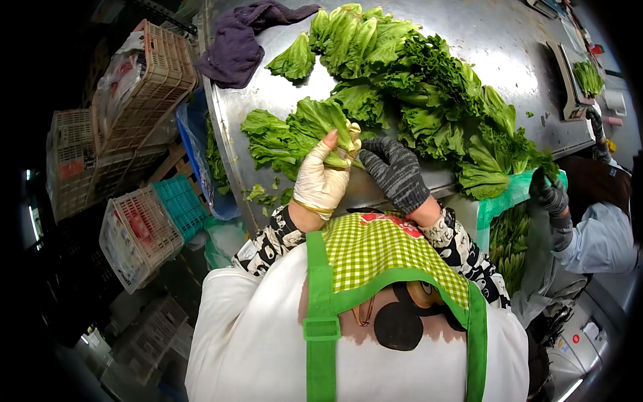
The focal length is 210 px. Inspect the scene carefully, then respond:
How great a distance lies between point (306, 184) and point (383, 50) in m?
0.253

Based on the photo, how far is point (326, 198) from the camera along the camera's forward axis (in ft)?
0.939

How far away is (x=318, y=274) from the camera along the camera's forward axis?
0.195 metres

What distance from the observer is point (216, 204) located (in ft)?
2.799

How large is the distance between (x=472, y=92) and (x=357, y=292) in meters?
0.310

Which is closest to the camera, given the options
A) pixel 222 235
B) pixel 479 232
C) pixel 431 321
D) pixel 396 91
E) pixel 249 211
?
pixel 431 321

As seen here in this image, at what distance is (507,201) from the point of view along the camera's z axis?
320 millimetres

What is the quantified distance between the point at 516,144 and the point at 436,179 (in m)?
0.210

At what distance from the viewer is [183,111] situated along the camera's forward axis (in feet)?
2.304

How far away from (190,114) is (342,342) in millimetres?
1063

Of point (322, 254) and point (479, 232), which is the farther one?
point (479, 232)

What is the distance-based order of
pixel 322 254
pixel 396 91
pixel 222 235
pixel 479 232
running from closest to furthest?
1. pixel 322 254
2. pixel 396 91
3. pixel 479 232
4. pixel 222 235

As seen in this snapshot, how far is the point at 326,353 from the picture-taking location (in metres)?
0.131

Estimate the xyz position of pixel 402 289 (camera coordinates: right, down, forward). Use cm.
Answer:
(7.3, 9.0, 19.3)

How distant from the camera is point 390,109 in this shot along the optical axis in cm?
38.6

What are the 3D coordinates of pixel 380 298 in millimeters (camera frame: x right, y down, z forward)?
(47, 95, 186)

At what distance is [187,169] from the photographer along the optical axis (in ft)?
3.589

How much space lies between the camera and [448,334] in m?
0.149

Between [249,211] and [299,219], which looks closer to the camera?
[299,219]

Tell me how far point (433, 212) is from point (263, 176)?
0.341m

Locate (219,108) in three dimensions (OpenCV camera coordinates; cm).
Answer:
(-26.1, -21.8, 38.3)

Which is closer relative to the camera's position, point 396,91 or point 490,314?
point 490,314

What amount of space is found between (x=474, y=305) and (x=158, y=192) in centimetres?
135.8
